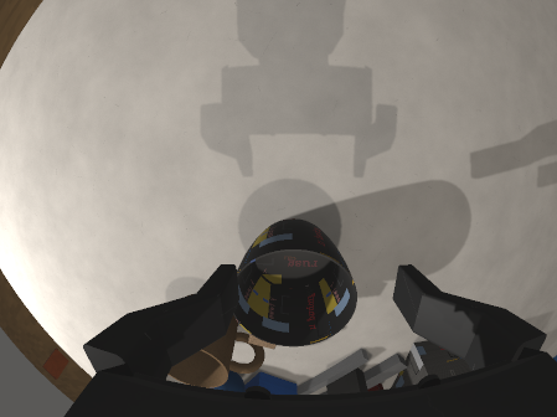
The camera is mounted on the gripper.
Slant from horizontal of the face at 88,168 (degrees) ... 0
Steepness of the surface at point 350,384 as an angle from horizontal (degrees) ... 90
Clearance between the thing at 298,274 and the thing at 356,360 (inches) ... 5
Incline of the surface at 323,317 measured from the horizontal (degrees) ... 85
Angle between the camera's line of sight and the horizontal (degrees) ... 71
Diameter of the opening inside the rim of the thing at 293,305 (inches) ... 3
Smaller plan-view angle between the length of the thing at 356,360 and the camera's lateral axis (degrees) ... 49
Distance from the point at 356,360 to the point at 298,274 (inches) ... 6
